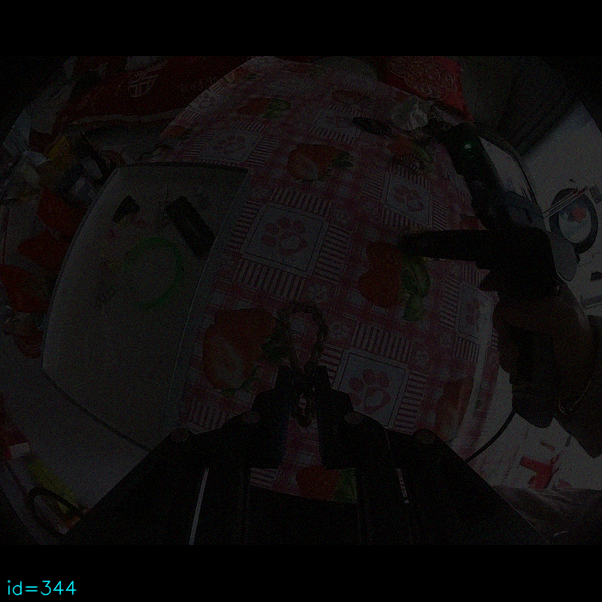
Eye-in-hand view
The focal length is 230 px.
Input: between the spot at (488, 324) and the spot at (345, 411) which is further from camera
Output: spot at (488, 324)
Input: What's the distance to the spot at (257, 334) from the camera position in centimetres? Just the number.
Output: 20.9
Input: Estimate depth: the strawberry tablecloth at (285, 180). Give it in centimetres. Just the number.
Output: 24.3
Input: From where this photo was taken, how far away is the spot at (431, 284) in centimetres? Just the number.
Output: 23.7
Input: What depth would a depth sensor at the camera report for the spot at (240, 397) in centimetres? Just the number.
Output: 19.9
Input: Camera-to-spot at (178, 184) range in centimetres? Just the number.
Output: 22.2
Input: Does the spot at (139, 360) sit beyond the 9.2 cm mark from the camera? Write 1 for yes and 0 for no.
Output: 1
